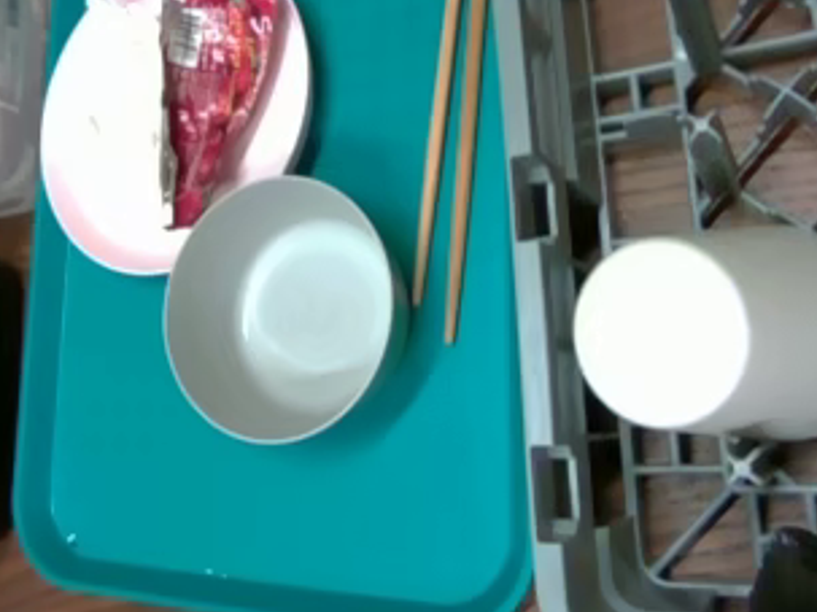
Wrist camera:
At what distance from the camera does the chopstick located at (435, 152) appear?
A) 192.5 centimetres
B) 41.1 centimetres
C) 19.0 centimetres
D) 89.0 centimetres
B
Edge to edge, how wide is the bowl located at (284, 311)?
A) 11.3 centimetres
B) 6.1 centimetres
A
